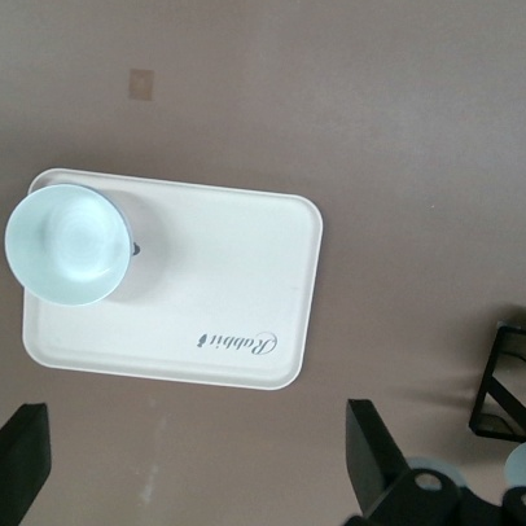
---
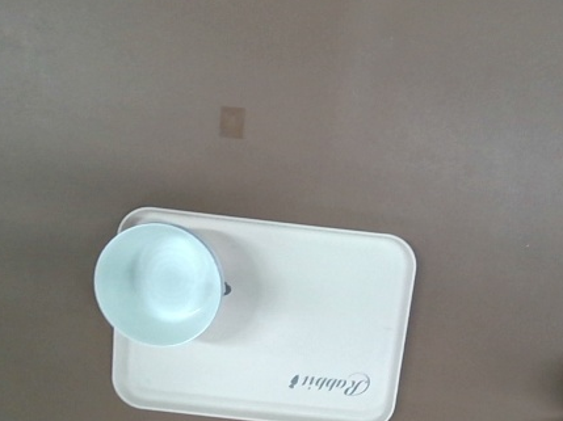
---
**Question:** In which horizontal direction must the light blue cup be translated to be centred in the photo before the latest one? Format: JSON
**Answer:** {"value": "right"}

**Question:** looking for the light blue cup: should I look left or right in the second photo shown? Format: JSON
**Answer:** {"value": "left"}

